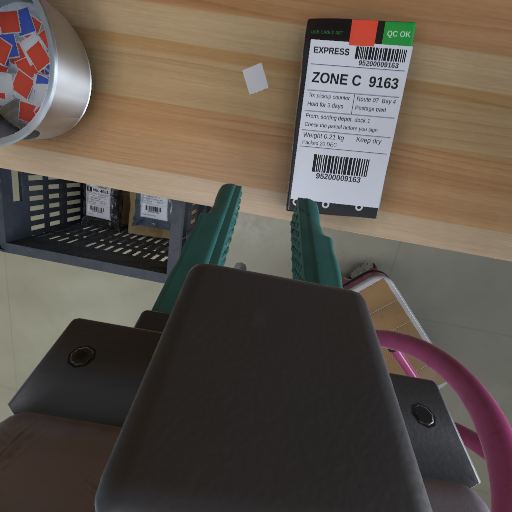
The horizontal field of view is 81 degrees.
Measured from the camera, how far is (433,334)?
1207mm

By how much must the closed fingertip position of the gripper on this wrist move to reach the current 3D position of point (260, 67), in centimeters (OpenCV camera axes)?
(-0.1, -18.6, 17.2)

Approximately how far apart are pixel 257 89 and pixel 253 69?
2.1 cm

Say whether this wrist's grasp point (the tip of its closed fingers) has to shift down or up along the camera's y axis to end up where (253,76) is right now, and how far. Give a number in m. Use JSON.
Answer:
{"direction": "up", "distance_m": 0.177}

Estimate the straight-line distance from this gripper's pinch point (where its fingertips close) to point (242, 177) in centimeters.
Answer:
22.2

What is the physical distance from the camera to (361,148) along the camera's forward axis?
314 millimetres

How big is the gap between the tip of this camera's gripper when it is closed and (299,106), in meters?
0.19

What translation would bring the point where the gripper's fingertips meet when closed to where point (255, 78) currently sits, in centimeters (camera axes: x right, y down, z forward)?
(-0.7, -17.5, 17.6)

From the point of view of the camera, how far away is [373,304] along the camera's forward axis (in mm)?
995

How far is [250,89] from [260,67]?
0.03 metres

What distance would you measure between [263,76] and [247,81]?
0.02 m

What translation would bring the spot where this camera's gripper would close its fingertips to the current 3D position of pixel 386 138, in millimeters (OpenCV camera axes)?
(129, -93, 142)

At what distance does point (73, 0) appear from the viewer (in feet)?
1.11

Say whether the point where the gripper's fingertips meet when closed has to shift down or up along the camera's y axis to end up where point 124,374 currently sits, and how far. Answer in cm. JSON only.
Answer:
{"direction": "down", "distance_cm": 5.0}

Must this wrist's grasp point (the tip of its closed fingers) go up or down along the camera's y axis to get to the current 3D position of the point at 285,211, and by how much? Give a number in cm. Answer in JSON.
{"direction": "up", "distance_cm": 2.9}

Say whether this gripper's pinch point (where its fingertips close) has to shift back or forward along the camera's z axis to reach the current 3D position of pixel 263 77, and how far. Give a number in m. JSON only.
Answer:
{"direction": "forward", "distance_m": 0.175}

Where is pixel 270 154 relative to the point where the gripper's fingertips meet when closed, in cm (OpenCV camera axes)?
(1.1, -9.6, 19.8)

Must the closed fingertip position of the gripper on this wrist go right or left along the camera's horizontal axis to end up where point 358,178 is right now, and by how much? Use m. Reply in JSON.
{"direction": "right", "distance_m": 0.104}

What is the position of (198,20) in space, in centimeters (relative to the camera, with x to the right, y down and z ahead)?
(-6.4, -26.2, 33.2)

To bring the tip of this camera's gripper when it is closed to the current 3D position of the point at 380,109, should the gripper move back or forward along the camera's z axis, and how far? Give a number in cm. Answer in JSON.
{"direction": "forward", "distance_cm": 13.6}
